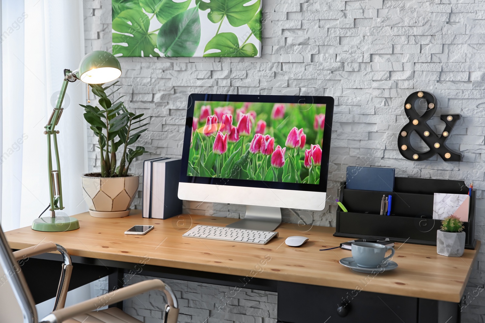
[request] Tell me the width of the computer monitor near (256,153) in the real world.
[reply] approx. 0.50 m
[request] length the monitor stand near (259,218) please
[reply] approx. 0.20 m
[request] how wide the white book near (162,189) is?
[reply] approx. 0.13 m
[request] For the log: distance between the white keyboard near (231,234) and the monitor stand near (259,218)?
[reply] approx. 0.23 m
[request] What is the longest dimension of the white book near (162,189)?
[reply] approx. 0.22 m
[request] In person, which is bigger, the white keyboard near (231,234) or the black document holder near (402,212)?
[reply] the black document holder
[request] Tell me the actual length of the desk lamp near (87,75).
[reply] approx. 0.63 m
